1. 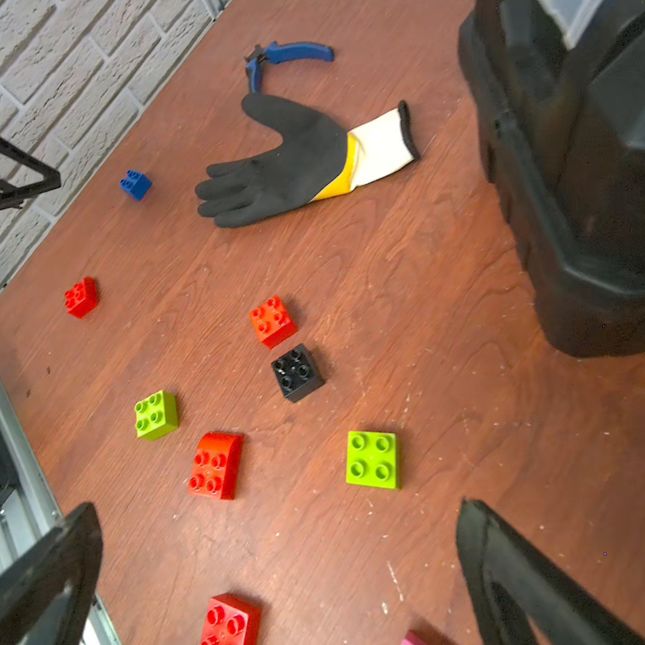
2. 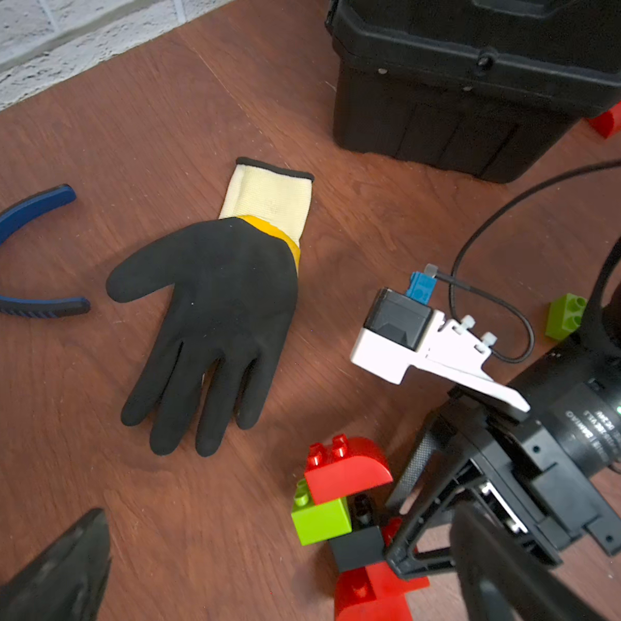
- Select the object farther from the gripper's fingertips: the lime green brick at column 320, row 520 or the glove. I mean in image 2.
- the glove
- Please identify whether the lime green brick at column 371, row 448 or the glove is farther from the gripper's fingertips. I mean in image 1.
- the glove
